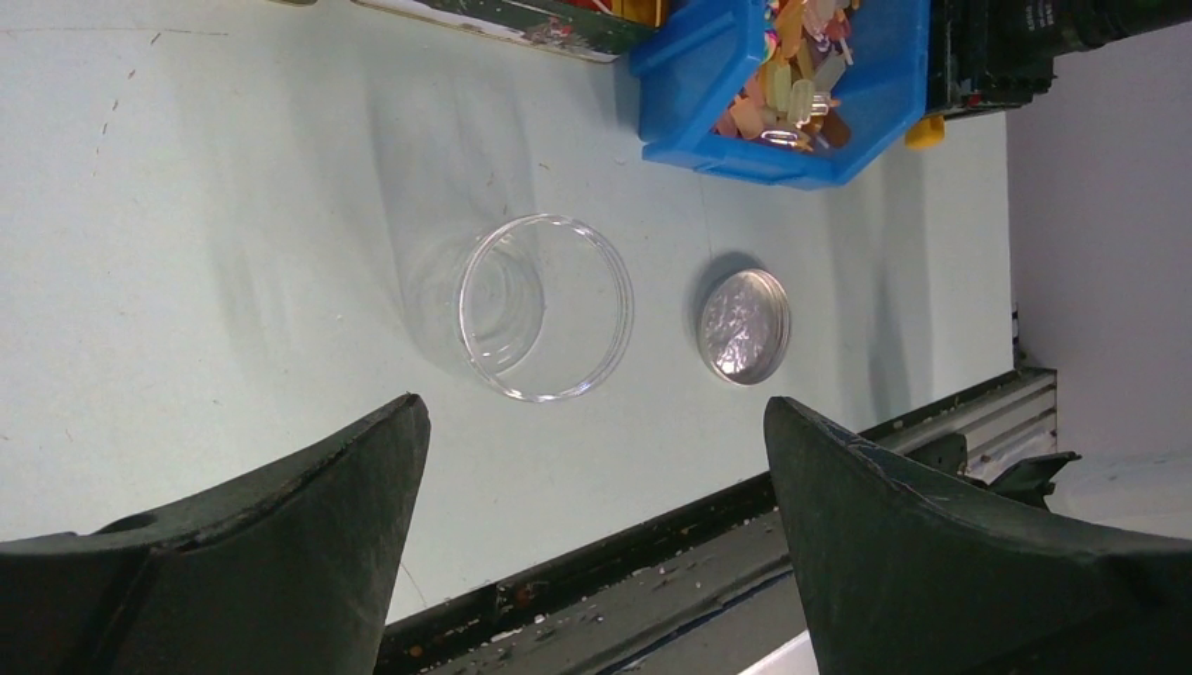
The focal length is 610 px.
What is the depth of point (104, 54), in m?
0.257
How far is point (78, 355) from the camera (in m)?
0.258
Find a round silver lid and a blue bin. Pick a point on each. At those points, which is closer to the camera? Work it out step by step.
Round silver lid: pixel (742, 333), depth ≈ 45.4 cm
Blue bin: pixel (693, 66), depth ≈ 33.7 cm
Compare the depths: 33.7 < 45.4
Closer to the camera: blue bin
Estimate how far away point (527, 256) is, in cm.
36.3
